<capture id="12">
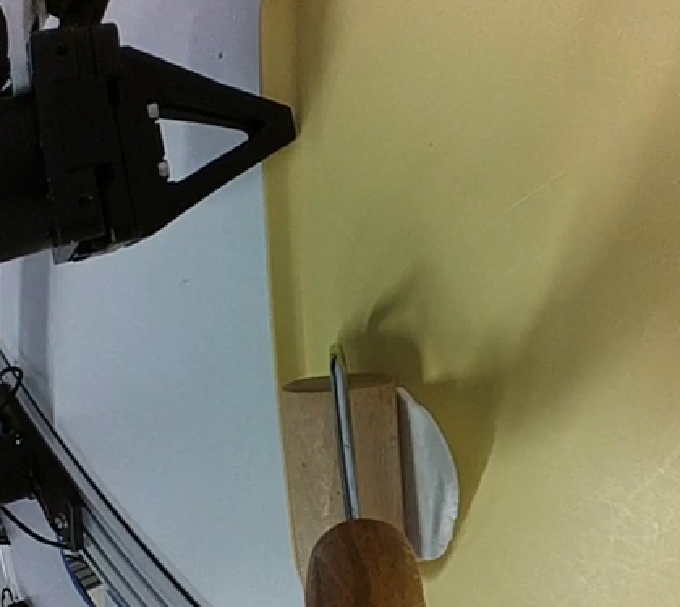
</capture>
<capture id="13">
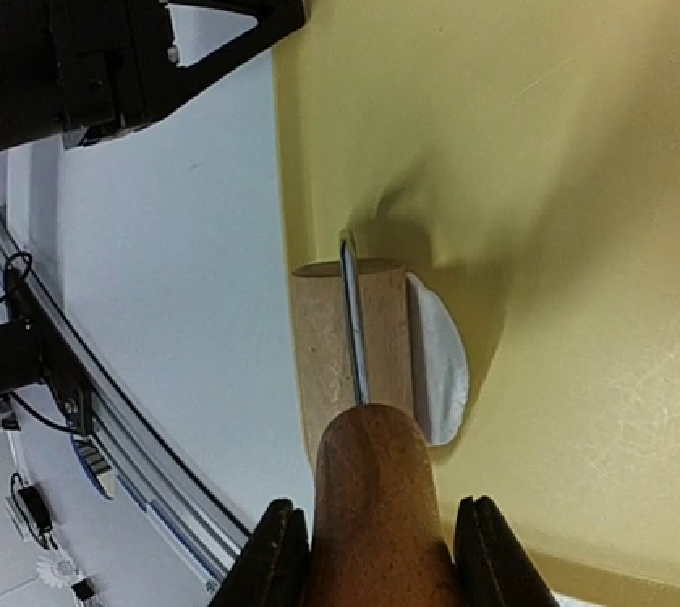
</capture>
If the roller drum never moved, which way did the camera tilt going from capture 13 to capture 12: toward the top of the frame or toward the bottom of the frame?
toward the top of the frame
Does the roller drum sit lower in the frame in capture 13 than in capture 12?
no
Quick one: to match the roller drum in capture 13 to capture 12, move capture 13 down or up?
down
